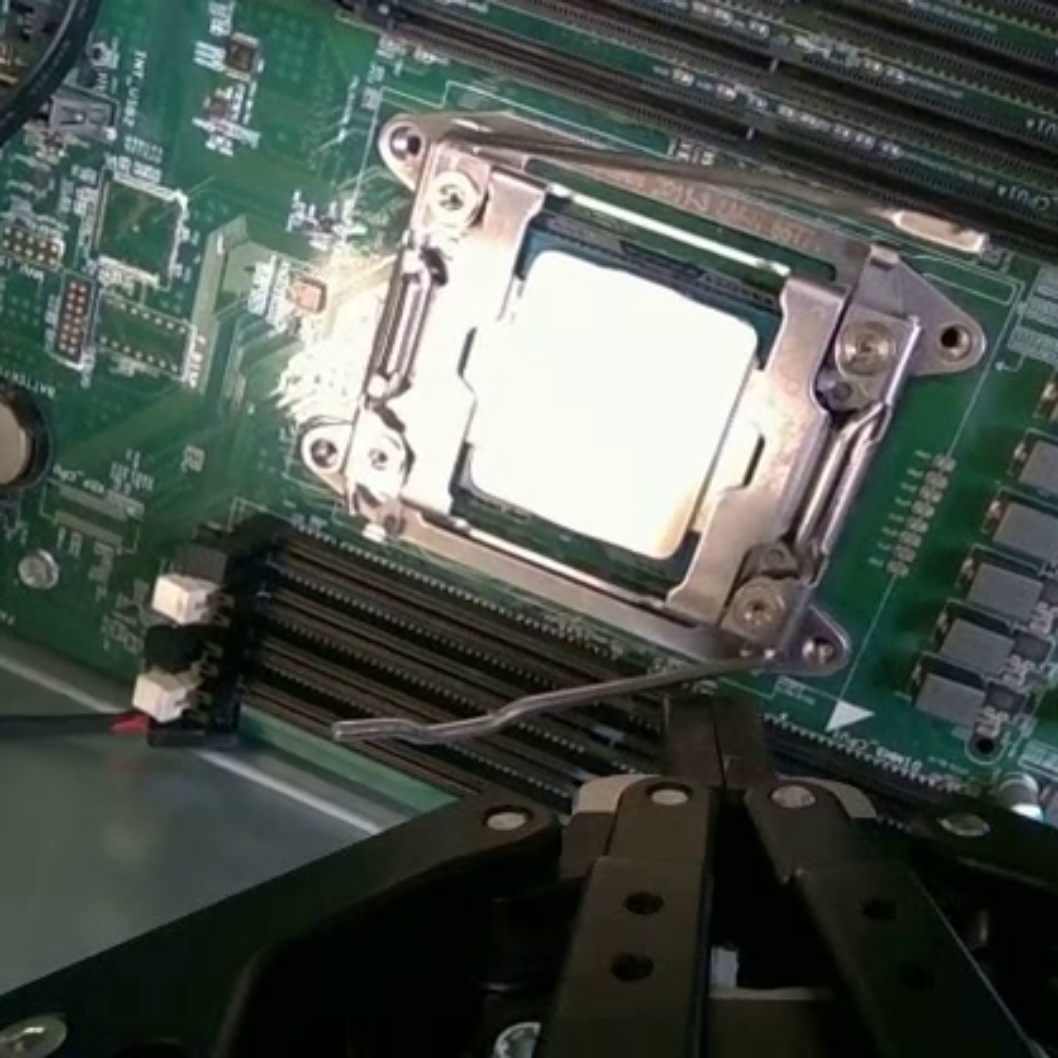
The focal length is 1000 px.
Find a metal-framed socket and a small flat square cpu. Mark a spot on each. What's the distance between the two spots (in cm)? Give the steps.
Metal-framed socket: pixel (884, 337), depth ≈ 15.1 cm
Small flat square cpu: pixel (593, 401), depth ≈ 16.0 cm
Gap in the image plane ≈ 4.5 cm
Depth gap = 16.0 − 15.1 = 0.9 cm
Total distance = √(gap in the image plane² + depth gap²) = √(4.5² + 0.9²) = 4.6 cm
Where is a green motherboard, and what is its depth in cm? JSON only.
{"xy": [99, 251], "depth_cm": 17.9}
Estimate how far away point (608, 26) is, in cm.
15.2
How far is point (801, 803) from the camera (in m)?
0.107
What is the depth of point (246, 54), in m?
0.166
